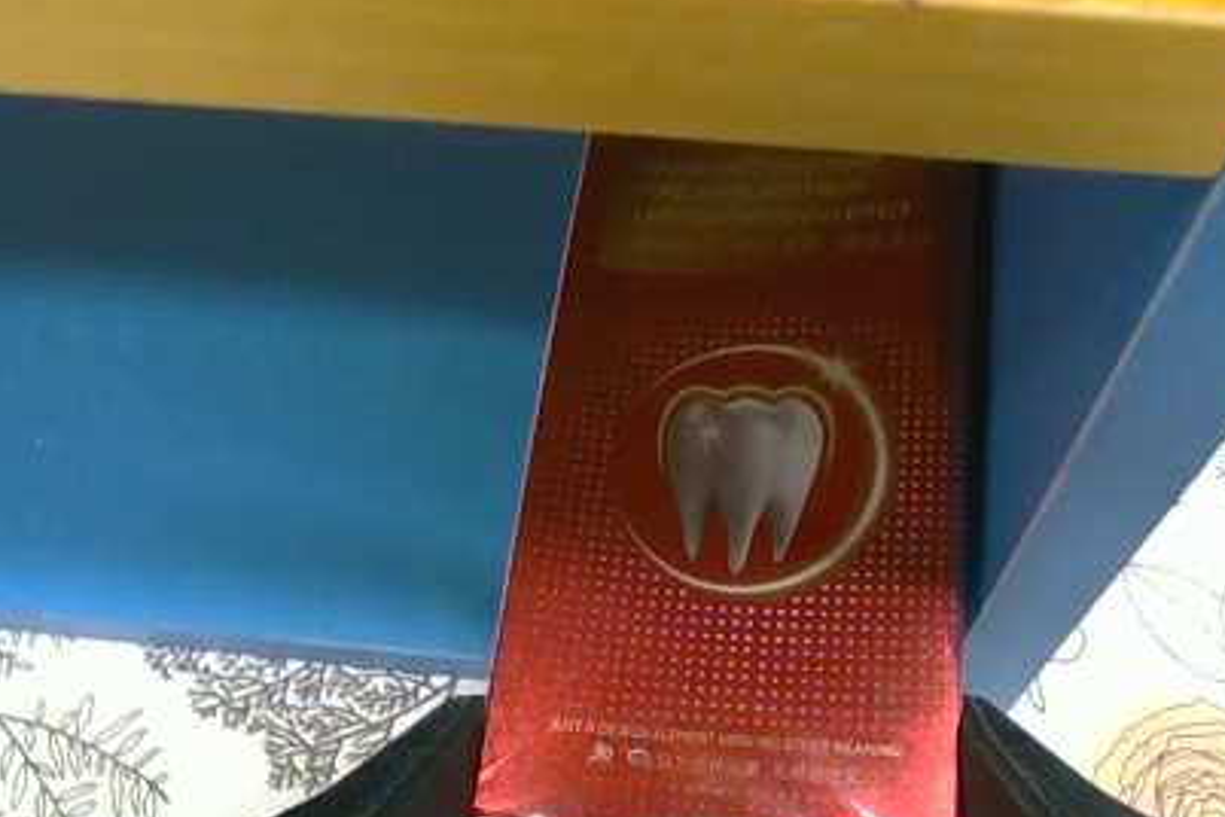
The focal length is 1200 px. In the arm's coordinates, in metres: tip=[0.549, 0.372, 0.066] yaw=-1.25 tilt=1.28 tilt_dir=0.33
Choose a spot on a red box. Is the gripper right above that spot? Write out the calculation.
Red box: at (732, 629)
Spot straight below the gripper: (718, 728)
Gap right in the picture ≈ 0.003 m
Gap up in the picture ≈ 0.009 m
Picture right, in the arm's axes = (cos(yaw), sin(yaw)) = (cos(-1.25), sin(-1.25)) = (0.315, -0.949)
Picture up, in the arm's axes = (-sin(yaw), cos(yaw)) = (0.949, 0.315)
Move = gap right × picture right + gap up × picture up = 0.003 × (0.315, -0.949) + 0.009 × (0.949, 0.315) = (0.009, 0.000) m
Target = tip + move = (0.549, 0.372) + (0.009, 0.000) = (0.558, 0.372) m
Length of the move = √(0.009² + 0.000²) = 0.009 m
Lined up (within 0.02 m)? 0.009 < 0.02, so yes
